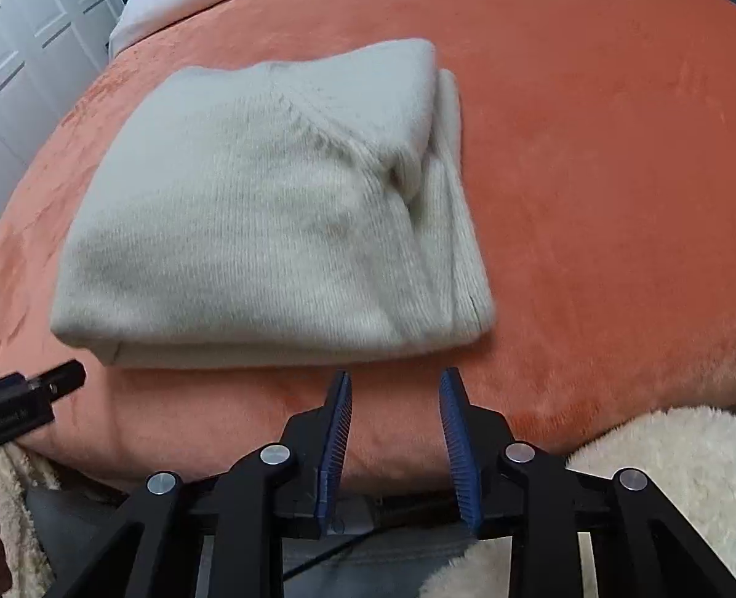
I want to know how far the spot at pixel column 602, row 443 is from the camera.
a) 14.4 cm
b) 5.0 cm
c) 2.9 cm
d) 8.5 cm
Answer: a
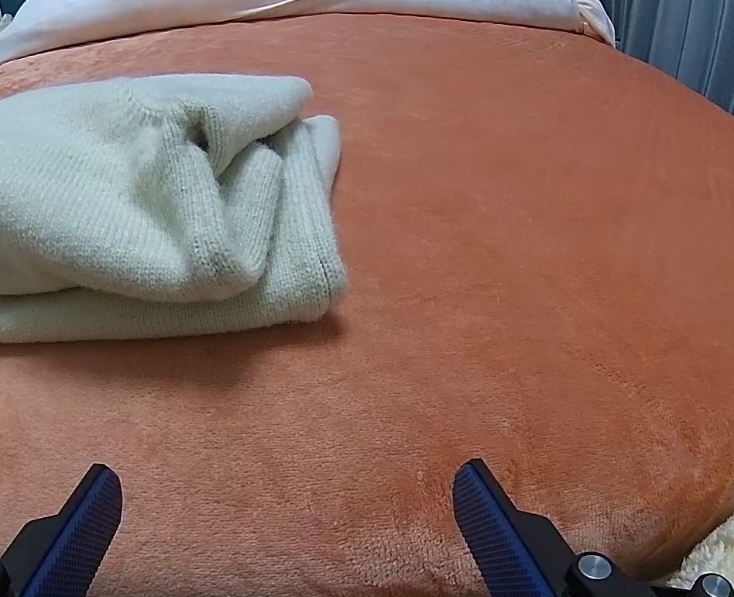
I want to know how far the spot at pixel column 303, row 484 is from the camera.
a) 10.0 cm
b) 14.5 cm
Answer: b
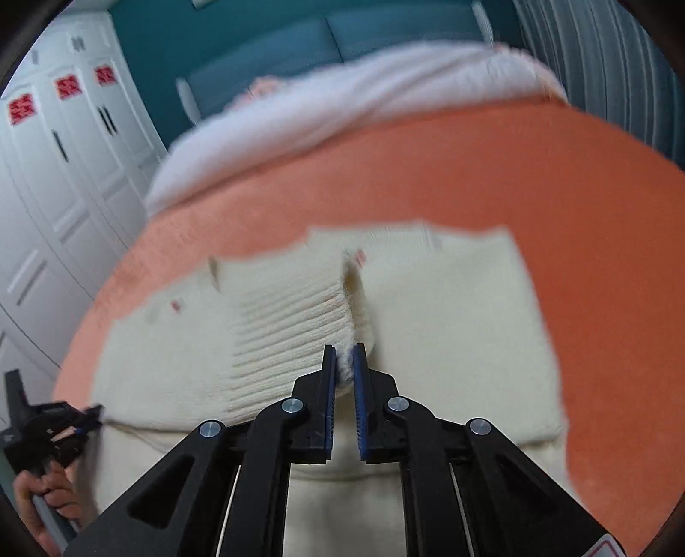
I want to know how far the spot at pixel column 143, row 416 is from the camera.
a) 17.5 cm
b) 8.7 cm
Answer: a
